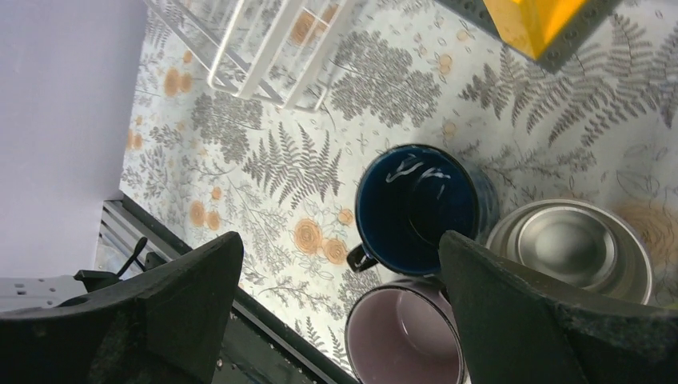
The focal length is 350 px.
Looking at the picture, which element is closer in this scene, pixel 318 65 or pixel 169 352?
pixel 169 352

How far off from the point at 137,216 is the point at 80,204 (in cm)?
13.1

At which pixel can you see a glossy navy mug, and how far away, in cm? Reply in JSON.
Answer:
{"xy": [416, 212], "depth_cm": 31.1}

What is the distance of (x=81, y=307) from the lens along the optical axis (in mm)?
69

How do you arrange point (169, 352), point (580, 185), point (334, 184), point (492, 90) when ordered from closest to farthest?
point (169, 352)
point (580, 185)
point (492, 90)
point (334, 184)

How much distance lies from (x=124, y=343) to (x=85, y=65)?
2.313 ft

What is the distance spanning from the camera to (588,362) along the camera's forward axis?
5.9 centimetres

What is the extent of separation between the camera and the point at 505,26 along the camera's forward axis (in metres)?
0.229

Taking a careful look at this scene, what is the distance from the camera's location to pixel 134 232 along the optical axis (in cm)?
63.0

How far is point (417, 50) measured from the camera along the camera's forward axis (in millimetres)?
318

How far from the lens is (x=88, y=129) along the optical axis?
0.631m

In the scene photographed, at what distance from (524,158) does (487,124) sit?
0.041 metres

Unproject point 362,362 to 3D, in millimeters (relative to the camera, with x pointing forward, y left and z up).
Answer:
(260, -15, -125)

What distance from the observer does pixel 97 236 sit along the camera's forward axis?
718mm

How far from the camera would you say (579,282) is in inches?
9.78

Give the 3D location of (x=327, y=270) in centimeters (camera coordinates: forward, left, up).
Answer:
(38.0, 1.6, -8.1)

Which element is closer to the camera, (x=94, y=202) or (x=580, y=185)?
(x=580, y=185)

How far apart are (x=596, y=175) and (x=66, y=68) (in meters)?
0.752
